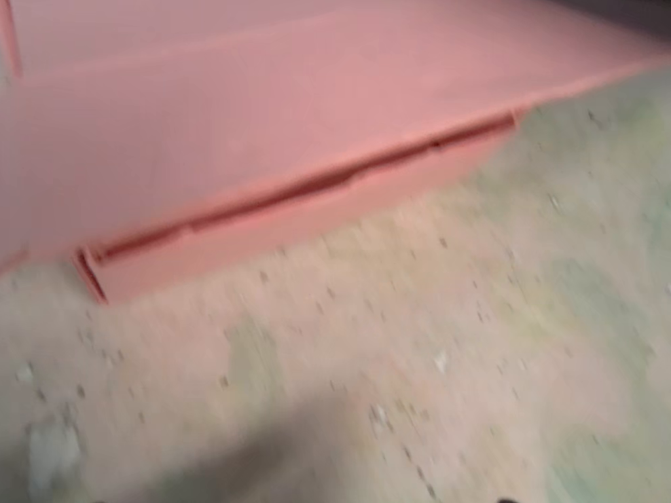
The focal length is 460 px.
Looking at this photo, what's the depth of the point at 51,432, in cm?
In camera coordinates, the point at 51,432 has a depth of 12.8cm.
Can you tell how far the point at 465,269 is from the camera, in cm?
The estimated depth of the point at 465,269 from the camera is 18.6cm.
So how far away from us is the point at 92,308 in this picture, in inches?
From where the picture was taken, the point at 92,308 is about 5.7in away.
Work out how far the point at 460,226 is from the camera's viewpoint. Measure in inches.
In camera coordinates, the point at 460,226 has a depth of 7.6in.
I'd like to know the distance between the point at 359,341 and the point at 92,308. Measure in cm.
Between the point at 359,341 and the point at 92,308, the distance is 9.1cm.
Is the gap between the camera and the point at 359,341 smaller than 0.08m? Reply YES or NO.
NO.
